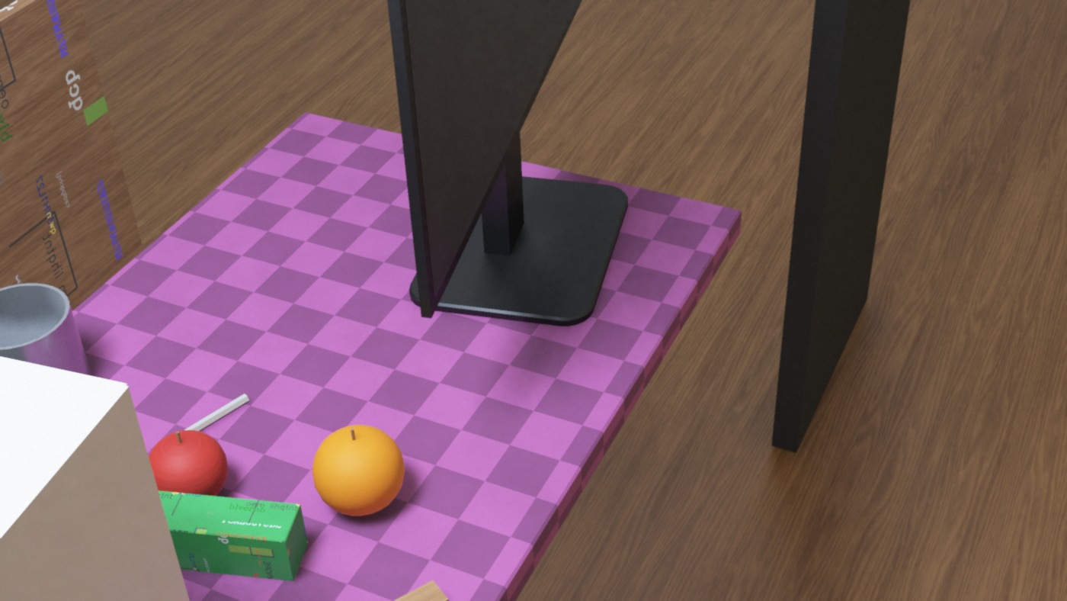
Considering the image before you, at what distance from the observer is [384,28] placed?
3.627m

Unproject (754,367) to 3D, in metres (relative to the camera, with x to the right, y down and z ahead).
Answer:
(0.401, 0.123, 2.495)

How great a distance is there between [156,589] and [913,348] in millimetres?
1958

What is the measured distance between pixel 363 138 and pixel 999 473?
1.321 meters

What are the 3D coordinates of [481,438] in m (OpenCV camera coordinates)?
(-0.042, 0.111, 1.096)

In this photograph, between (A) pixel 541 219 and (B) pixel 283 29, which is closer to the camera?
(A) pixel 541 219

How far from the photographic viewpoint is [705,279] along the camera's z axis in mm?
1276

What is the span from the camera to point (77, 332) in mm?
1138

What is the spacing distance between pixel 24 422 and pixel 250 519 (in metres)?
0.287

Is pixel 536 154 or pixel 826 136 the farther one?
pixel 536 154

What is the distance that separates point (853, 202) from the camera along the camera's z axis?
87.85 inches

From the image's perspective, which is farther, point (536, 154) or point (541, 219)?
point (536, 154)

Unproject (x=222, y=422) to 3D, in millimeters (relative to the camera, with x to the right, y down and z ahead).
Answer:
(-254, 99, 1122)

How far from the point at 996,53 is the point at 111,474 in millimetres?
3087

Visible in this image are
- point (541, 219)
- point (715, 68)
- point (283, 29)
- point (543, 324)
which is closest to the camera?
point (543, 324)

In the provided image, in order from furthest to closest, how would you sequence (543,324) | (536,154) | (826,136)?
(536,154) > (826,136) > (543,324)

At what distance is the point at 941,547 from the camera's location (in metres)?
2.141

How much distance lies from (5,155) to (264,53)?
6.727ft

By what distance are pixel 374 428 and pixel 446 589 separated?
134mm

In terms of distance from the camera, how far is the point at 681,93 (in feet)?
10.826

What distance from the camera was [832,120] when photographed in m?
1.921

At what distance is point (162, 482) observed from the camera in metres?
1.013

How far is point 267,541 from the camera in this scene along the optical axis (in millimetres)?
962
